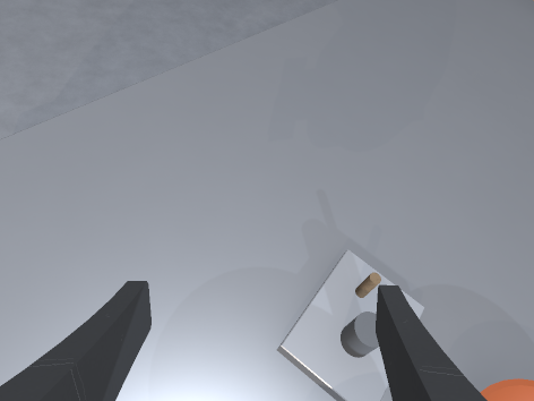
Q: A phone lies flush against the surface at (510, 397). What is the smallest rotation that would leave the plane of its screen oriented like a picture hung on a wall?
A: about 35°
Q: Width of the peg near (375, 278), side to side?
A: about 6 mm
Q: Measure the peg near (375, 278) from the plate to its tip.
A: about 20 mm
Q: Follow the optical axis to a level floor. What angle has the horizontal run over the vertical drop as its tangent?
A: about 35°
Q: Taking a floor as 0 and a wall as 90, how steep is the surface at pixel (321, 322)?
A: about 0°
